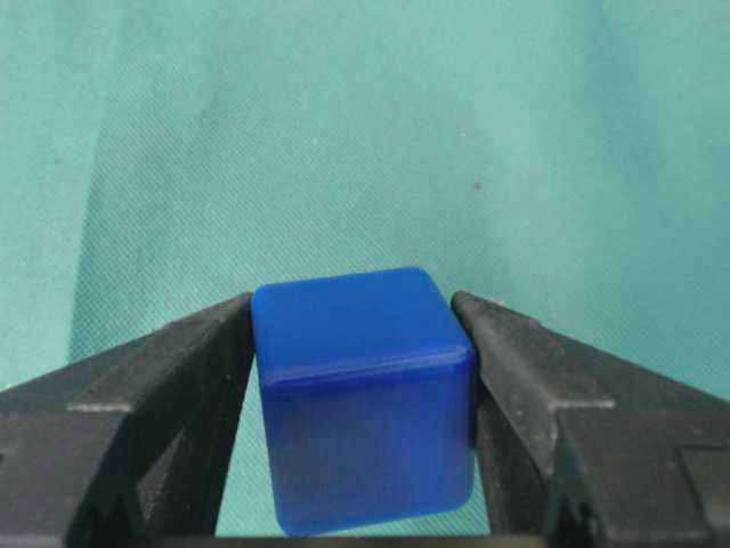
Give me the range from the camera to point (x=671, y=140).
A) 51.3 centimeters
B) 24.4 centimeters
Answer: B)
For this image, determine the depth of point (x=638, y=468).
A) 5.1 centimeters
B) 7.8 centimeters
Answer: B)
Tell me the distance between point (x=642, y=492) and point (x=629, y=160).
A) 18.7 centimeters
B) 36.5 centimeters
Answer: A)
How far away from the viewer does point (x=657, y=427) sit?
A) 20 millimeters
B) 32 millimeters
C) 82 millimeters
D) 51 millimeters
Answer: C)
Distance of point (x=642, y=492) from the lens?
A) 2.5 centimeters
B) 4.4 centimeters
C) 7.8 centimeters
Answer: C)
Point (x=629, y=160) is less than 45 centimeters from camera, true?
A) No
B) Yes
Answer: B)
